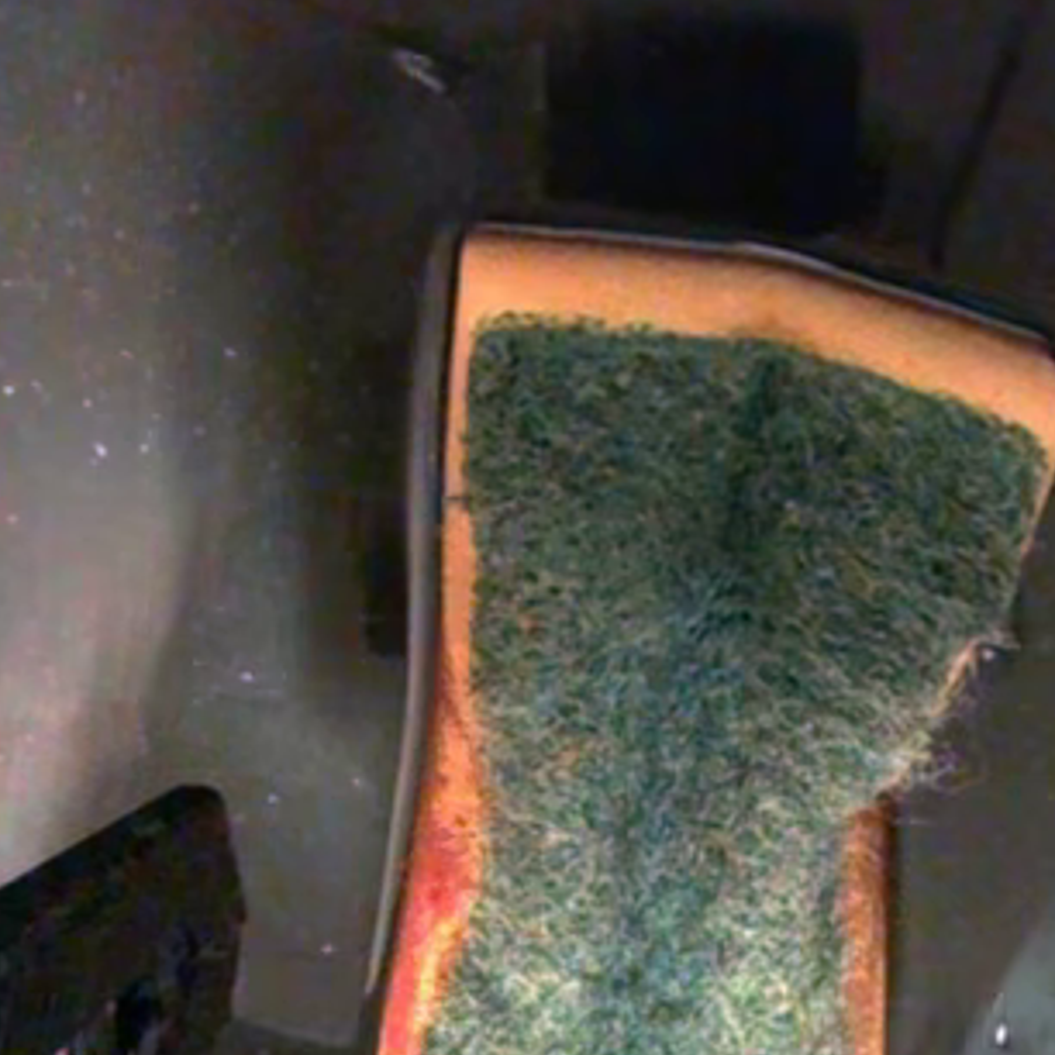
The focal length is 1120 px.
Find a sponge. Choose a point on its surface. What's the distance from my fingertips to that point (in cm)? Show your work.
Where the fingertips would meet: at (686, 855), depth ≈ 9.5 cm
Sponge: at (753, 439), depth ≈ 10.1 cm
Forward = object depth − fingertip depth = 10.1 − 9.5 = 0.6 cm
Right of the fingertips ≈ 0.6 cm
Down from the fingertips ≈ -3.5 cm
Total distance = √(forward² + right² + down²) = √(0.6² + 0.6² + (-3.5)²) = 3.6 cm
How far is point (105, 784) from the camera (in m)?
0.13
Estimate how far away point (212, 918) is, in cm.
9.2
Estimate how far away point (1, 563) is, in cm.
12.3
